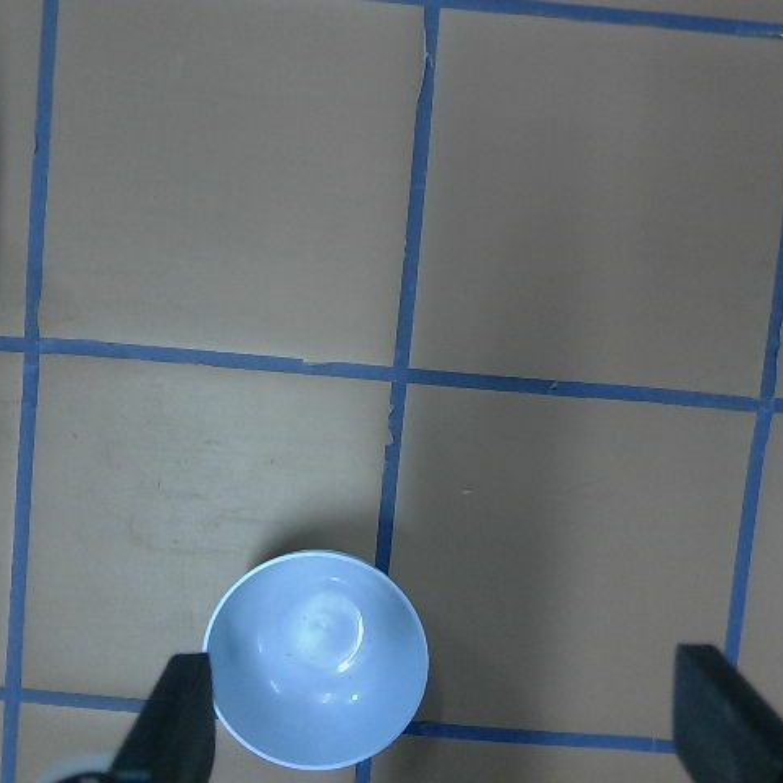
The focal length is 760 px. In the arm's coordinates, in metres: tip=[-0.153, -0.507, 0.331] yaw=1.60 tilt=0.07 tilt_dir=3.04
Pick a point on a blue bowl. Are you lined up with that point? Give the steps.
Blue bowl: pixel (315, 640)
Where the gripper would land: (398, 457)
Gap right in the image: about -0.060 m
Gap up in the image: about -0.122 m
Image right, in the arm's axes = (cos(yaw), sin(yaw)) = (cos(1.60), sin(1.60)) = (-0.029, 1.000)
Image up, in the arm's axes = (-sin(yaw), cos(yaw)) = (-1.000, -0.029)
Move = gap right * image right + gap up * image up = -0.060 * (-0.029, 1.000) + (-0.122) * (-1.000, -0.029) = (0.124, -0.056) m
New position = tip + move = (-0.153, -0.507) + (0.124, -0.056) = (-0.029, -0.563) m
Distance to move = sqrt(0.124^2 + (-0.056)^2) = 0.136 m
Lined up (within 0.02 m)? 0.136 >= 0.02, so no
